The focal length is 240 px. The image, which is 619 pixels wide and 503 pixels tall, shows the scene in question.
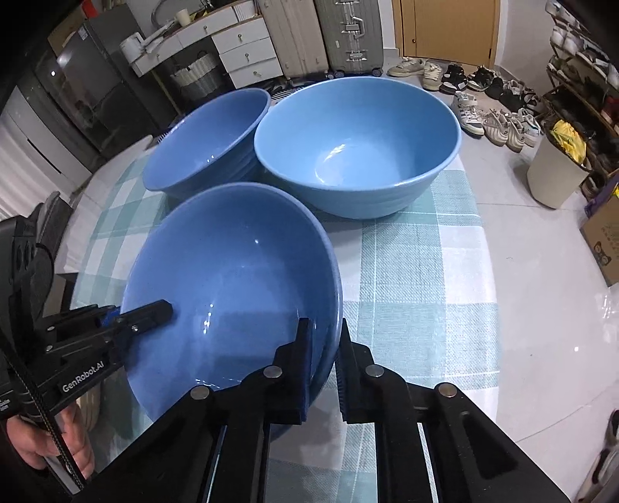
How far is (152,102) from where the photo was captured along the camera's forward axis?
1152mm

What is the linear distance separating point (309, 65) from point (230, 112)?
1.338m

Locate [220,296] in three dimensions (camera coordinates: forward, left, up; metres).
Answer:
(0.193, 0.087, -0.025)

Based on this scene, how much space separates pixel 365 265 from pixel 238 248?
10.8cm

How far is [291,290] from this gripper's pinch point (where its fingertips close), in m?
0.059

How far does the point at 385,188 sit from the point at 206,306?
17.0 cm

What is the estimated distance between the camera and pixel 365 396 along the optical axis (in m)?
0.069

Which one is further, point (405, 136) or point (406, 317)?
point (405, 136)

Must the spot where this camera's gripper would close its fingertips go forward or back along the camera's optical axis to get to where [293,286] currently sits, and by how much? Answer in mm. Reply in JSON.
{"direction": "forward", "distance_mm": 49}

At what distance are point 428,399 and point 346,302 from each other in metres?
0.129

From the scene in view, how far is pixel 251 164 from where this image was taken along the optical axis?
0.214m

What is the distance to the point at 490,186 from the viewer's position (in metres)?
0.695

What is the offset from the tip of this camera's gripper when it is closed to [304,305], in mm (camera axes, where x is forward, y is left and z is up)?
(40, 13, 9)

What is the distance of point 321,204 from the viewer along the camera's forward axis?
171mm

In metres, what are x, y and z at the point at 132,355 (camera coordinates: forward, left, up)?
(0.126, 0.139, -0.065)

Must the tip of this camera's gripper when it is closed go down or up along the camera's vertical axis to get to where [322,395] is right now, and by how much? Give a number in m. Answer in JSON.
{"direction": "down", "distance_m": 0.064}

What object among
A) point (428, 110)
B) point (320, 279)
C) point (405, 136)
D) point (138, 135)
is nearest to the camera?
point (320, 279)

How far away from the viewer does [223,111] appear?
242 mm

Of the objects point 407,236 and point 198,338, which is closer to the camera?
point 198,338

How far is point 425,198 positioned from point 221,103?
10.89 inches

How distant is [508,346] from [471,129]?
0.902 meters

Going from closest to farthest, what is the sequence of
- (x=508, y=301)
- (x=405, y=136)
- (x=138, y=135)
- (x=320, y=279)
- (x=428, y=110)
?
(x=320, y=279) < (x=428, y=110) < (x=405, y=136) < (x=508, y=301) < (x=138, y=135)

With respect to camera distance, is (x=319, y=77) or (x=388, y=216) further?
(x=319, y=77)

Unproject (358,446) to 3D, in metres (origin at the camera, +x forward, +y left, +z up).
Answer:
(0.146, -0.030, -0.140)

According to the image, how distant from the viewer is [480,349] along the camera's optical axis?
6.07 inches

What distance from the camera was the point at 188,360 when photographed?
0.536ft

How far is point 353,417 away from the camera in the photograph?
0.211 ft
